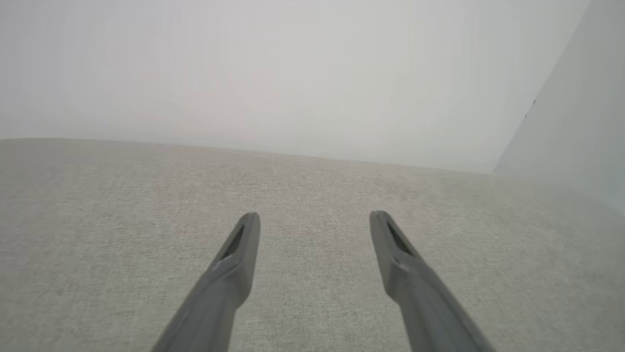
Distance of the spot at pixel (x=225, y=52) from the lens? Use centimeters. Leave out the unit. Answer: 47.4
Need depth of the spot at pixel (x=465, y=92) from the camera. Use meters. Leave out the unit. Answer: 0.609
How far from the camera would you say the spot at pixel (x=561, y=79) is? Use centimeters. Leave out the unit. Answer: 64.1
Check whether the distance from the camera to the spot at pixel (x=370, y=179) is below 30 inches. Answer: Yes.
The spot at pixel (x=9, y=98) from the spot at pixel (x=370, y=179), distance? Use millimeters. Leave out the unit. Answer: 591
